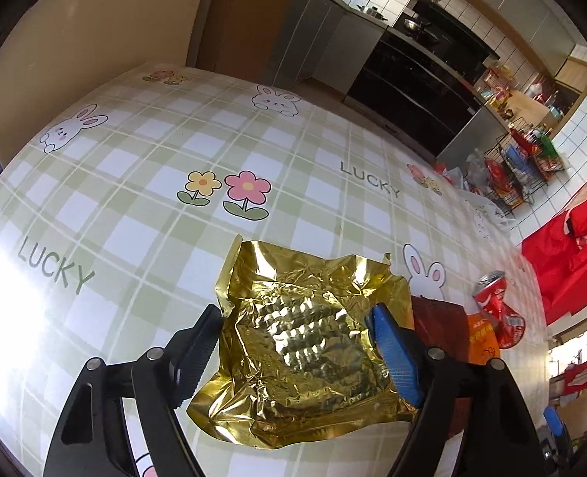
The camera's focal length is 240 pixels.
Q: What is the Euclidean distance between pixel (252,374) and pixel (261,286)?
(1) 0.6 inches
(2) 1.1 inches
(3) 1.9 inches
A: 3
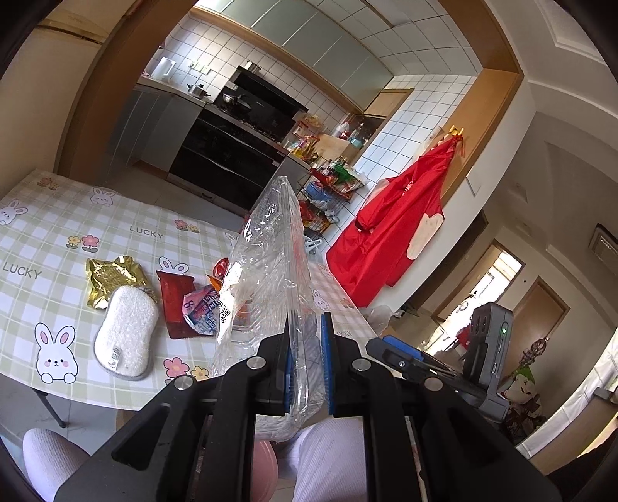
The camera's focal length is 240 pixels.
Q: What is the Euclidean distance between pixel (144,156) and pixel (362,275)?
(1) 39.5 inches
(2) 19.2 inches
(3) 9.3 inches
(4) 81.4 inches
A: 4
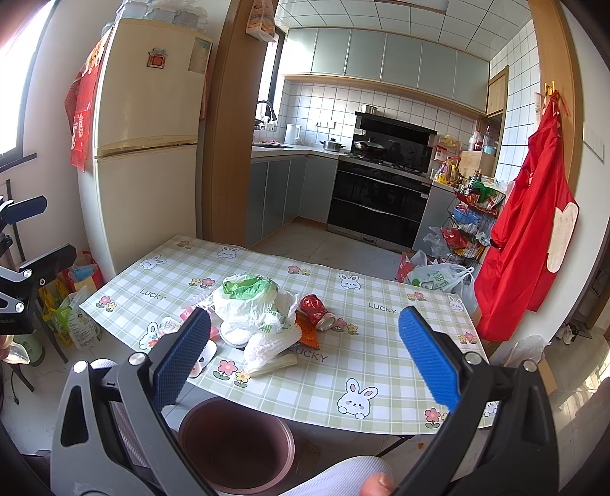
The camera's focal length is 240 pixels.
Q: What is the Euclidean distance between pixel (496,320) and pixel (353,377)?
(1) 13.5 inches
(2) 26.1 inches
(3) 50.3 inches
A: 2
